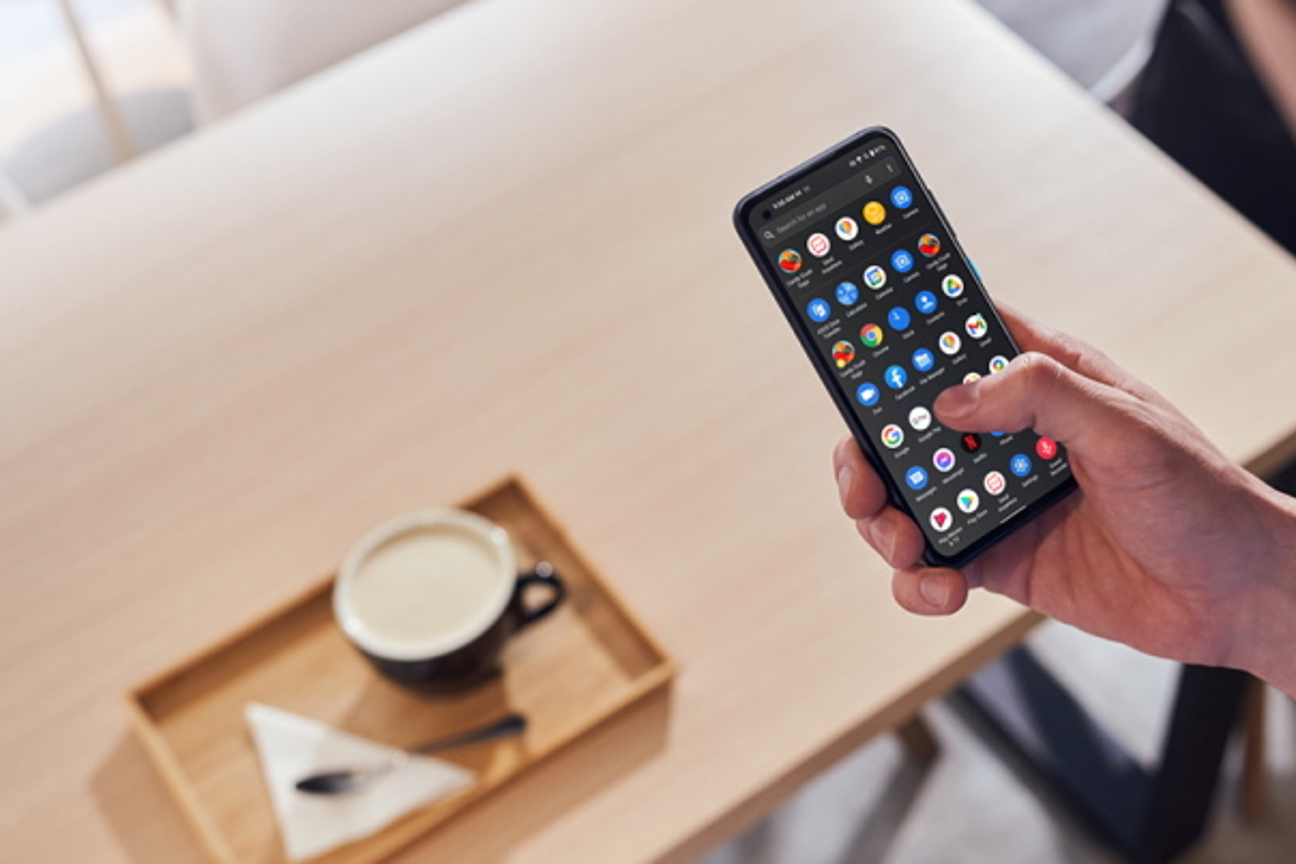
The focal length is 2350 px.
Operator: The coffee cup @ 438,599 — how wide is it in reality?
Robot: 9.3 centimetres
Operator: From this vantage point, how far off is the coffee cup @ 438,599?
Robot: 120.9 centimetres
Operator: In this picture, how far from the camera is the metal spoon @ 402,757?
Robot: 118.6 centimetres
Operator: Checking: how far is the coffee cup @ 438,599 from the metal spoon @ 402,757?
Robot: 8.3 centimetres
